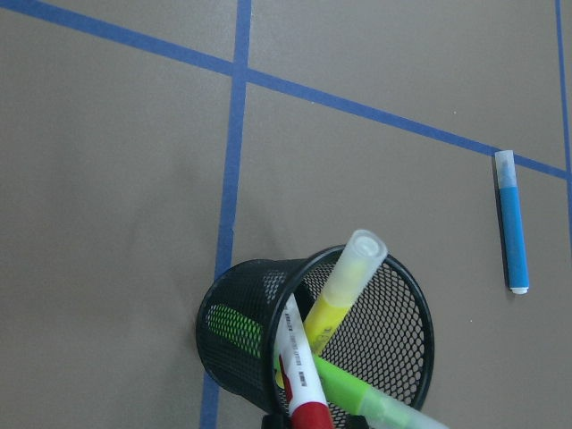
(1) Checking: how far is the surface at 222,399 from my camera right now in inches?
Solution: 9.5
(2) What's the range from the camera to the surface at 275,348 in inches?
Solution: 7.1
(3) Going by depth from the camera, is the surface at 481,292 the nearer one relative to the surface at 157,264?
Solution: no
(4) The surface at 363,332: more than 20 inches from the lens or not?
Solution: no
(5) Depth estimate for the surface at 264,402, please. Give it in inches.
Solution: 6.8
